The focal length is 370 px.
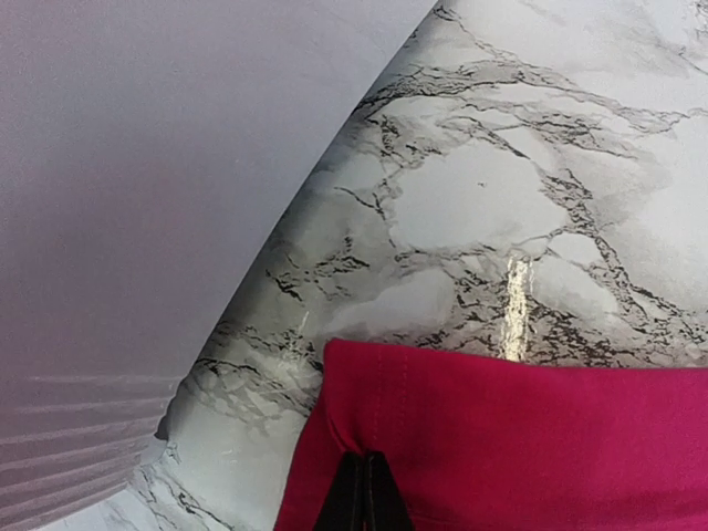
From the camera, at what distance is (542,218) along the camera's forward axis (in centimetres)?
11.0

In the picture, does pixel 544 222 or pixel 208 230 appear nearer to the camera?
pixel 208 230

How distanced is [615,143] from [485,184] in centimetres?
5.6

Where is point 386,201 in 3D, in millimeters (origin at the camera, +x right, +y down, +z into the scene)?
(9, -24, 124)

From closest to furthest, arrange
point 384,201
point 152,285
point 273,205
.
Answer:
point 152,285, point 273,205, point 384,201

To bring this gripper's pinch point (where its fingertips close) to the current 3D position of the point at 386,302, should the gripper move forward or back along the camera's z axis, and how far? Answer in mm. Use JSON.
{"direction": "forward", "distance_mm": 23}

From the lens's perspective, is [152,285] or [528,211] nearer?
[152,285]

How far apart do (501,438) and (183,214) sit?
10.1 cm

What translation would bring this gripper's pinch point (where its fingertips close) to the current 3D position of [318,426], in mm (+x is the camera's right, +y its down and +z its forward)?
(-14, -5, 17)

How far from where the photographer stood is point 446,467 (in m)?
0.097

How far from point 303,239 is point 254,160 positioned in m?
0.048

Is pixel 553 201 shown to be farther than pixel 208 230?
Yes

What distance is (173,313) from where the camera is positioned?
0.083m

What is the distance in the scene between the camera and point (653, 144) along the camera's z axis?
0.106 m

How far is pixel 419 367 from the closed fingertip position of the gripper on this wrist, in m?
0.033

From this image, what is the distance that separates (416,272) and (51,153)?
10.0cm

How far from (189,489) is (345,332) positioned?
0.289 feet

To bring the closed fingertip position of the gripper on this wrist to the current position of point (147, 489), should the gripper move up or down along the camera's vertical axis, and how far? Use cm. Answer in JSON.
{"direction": "down", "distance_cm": 3.7}

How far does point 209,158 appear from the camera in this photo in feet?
0.226

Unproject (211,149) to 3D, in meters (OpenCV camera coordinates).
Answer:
(-0.030, -0.025, 0.068)

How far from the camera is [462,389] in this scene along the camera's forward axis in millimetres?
101

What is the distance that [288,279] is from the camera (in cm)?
12.5

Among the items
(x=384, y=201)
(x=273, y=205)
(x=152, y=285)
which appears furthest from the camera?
(x=384, y=201)

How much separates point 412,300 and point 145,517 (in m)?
0.144

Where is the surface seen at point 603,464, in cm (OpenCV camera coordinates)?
(7.2, 5.7, 8.5)

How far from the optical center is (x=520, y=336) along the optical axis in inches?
4.10

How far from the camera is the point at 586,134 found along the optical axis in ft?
0.370
